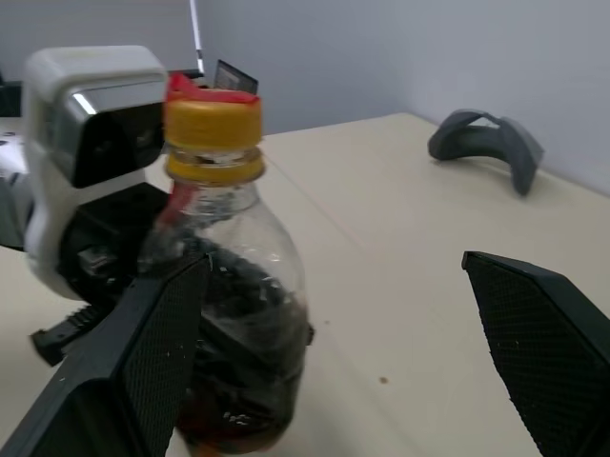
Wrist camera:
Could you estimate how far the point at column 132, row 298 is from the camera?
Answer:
7.2 centimeters
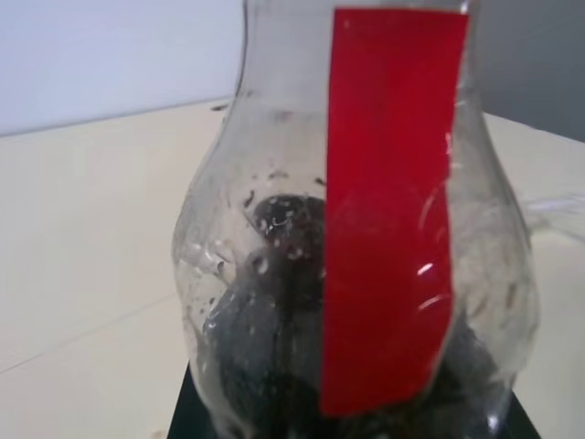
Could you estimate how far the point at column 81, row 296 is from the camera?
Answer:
26.7 centimeters
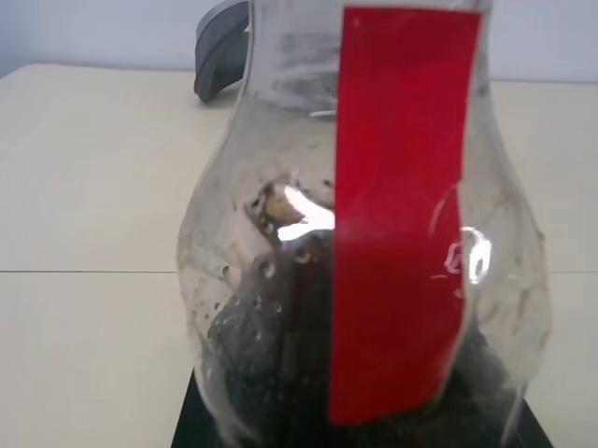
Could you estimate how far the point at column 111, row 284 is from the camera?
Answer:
18.6 centimeters
